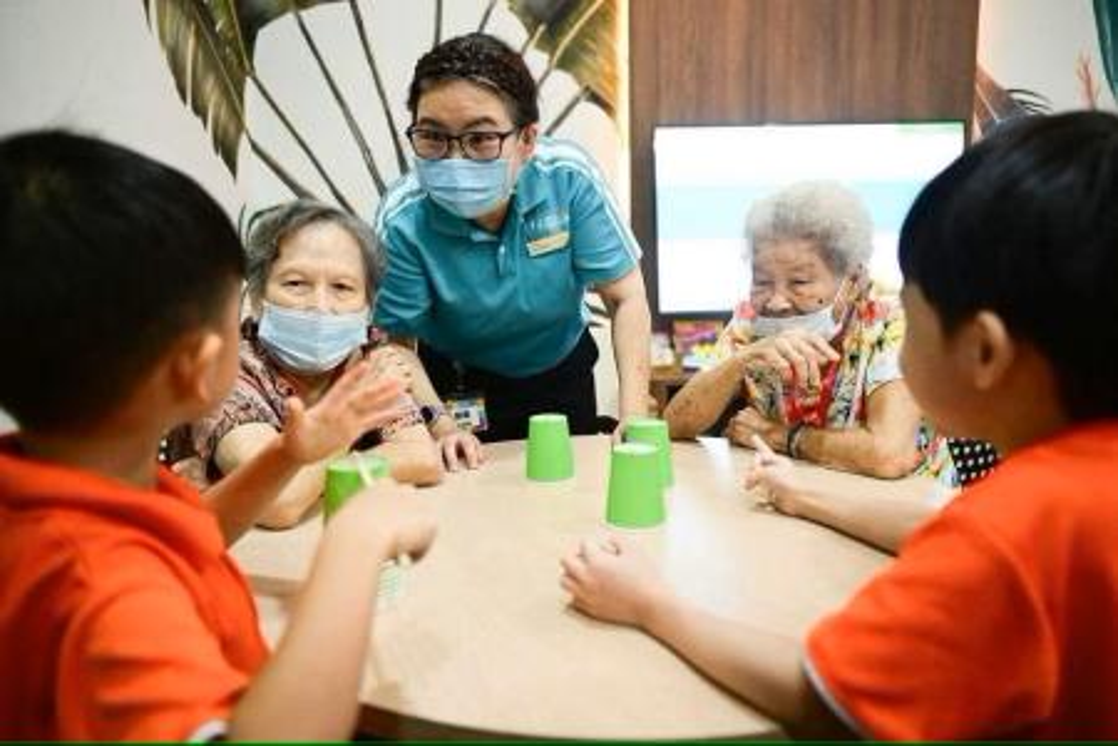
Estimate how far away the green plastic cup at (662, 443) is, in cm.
157.3
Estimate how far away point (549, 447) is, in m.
1.607
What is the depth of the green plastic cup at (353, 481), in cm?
115.5
